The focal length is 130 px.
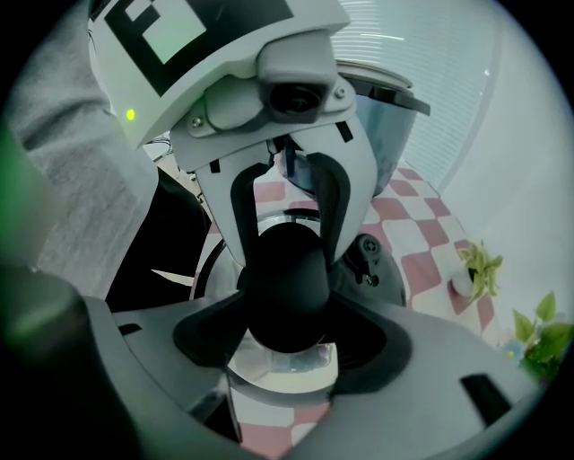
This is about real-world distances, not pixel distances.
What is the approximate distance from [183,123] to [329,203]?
12.4 centimetres

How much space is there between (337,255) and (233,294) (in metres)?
0.090

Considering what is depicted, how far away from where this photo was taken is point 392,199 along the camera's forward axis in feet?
0.833

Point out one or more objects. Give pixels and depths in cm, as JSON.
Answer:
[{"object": "handle", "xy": [288, 278], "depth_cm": 8.6}]

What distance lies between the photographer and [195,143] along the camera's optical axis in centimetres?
7.3

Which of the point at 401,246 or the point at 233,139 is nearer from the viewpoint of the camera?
the point at 233,139

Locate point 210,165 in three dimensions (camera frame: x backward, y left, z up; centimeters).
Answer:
(-8.4, 5.5, 4.4)

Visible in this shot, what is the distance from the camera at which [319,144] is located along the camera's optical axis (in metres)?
0.080

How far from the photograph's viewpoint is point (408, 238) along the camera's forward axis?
0.198 m

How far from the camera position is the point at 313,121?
68mm

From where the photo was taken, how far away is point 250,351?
0.394ft

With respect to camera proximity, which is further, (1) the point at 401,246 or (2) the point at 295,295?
(1) the point at 401,246

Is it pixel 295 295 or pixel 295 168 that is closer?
pixel 295 295

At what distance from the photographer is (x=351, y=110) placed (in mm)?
65

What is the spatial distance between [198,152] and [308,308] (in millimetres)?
124

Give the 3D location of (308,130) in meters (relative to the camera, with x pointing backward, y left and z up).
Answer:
(-0.076, -0.014, 0.062)

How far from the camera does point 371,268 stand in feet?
0.349

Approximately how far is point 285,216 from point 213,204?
4.50 inches
